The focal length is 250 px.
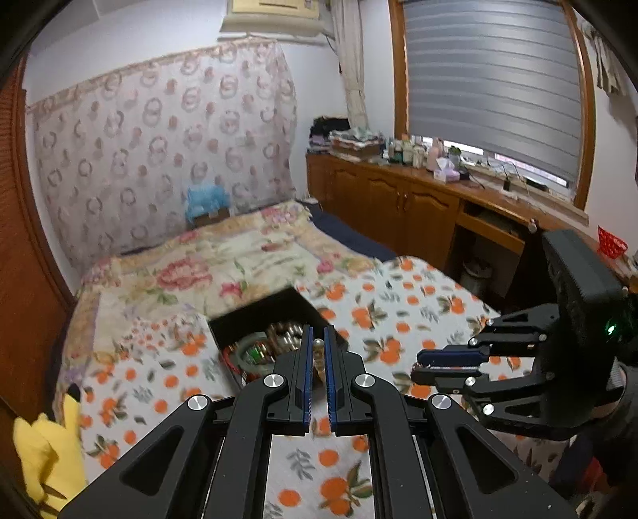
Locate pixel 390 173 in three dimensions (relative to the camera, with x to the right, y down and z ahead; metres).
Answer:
(0.462, -0.636, 1.447)

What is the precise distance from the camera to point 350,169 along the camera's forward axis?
1.746 metres

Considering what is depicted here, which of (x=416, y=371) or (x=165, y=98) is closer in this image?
(x=416, y=371)

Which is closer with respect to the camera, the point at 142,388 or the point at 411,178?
the point at 142,388

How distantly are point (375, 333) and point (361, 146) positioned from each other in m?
1.583

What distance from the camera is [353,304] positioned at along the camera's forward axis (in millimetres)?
388

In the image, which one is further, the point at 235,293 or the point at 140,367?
the point at 235,293

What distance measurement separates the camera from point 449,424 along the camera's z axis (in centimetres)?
5.2

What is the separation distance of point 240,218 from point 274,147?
94.3 centimetres

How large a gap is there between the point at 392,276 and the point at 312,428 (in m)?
0.307

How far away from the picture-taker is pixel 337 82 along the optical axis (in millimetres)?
1862

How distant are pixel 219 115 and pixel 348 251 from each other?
5.084ft

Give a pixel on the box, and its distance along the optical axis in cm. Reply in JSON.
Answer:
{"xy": [279, 311], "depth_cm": 34.1}

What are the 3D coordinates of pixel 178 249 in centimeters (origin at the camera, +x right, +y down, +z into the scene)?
(-73.4, -11.6, 113.6)

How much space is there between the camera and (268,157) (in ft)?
6.347

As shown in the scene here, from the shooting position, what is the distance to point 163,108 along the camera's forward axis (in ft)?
4.147

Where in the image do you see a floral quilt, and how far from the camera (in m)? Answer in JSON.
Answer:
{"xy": [223, 260], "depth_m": 1.049}

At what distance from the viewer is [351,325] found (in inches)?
13.89

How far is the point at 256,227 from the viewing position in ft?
4.298

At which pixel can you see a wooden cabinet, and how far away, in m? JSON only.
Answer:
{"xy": [398, 199], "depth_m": 1.472}
